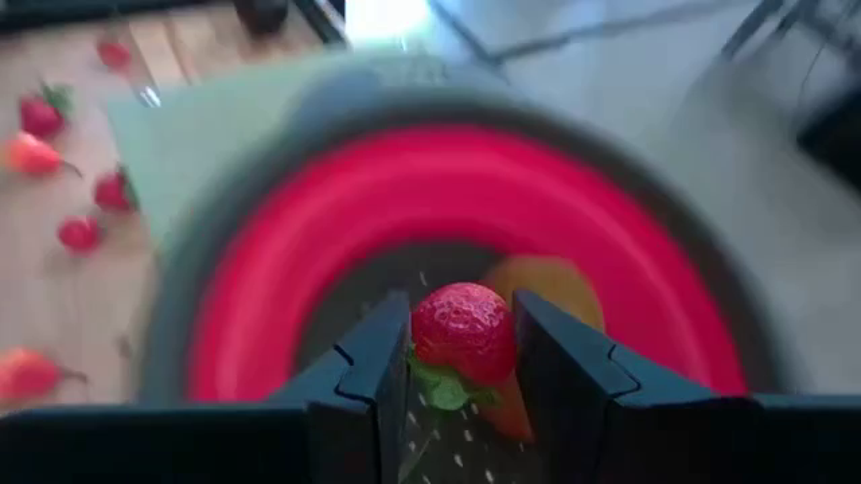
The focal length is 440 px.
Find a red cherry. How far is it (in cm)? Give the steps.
Location: (78, 233)
Edges: (79, 218), (79, 253)
Size in the image = 253 - 218 = 35 px
Actual size: about 2.7 cm
Distance = focal length * actual size / size in the image = 440 * 2.7 / 35 = 33.9 cm
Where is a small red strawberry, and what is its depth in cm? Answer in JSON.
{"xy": [43, 108], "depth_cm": 36.9}
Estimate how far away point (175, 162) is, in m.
0.233
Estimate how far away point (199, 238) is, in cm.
13.0
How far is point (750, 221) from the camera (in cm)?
171.1
